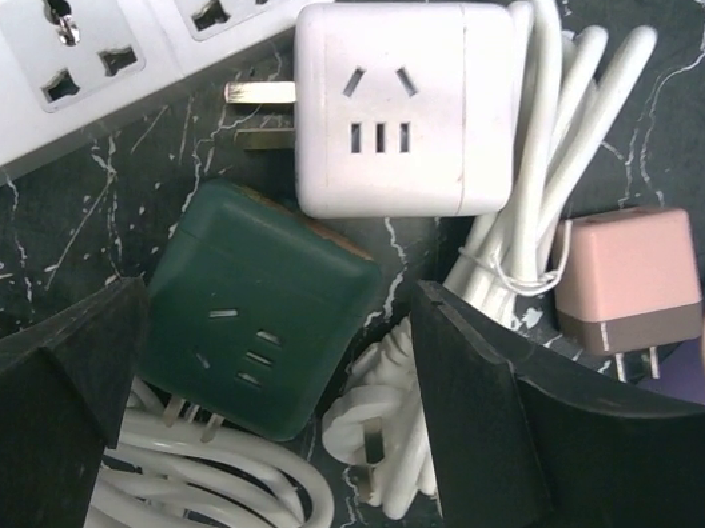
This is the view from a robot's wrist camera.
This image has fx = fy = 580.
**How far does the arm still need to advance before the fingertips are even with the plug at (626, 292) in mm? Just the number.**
21

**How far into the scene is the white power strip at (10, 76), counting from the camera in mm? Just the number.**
170

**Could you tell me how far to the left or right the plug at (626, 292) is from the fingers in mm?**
114 right

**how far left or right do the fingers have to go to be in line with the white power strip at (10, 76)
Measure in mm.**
78 left

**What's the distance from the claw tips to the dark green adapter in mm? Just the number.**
4

